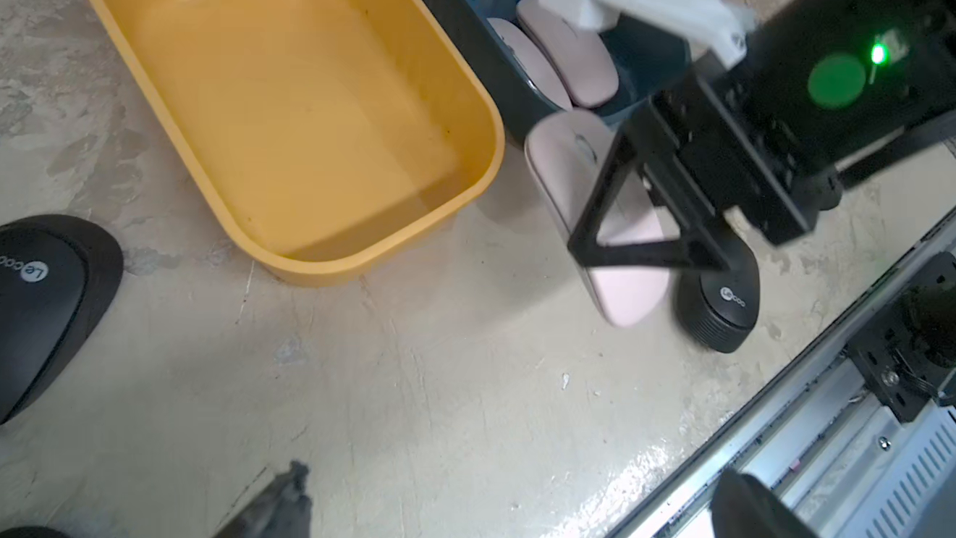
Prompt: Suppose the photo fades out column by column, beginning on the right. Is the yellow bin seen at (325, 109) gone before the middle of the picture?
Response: no

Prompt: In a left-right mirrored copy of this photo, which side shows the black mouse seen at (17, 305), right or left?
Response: right

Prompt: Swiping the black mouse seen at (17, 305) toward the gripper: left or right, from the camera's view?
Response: right

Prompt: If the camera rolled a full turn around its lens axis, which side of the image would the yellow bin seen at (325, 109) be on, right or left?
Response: left

